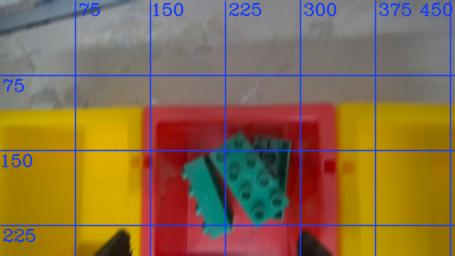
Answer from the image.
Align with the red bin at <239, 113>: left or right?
Right, judging by the image.
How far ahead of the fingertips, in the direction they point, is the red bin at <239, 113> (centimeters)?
Estimated 5.3 cm.
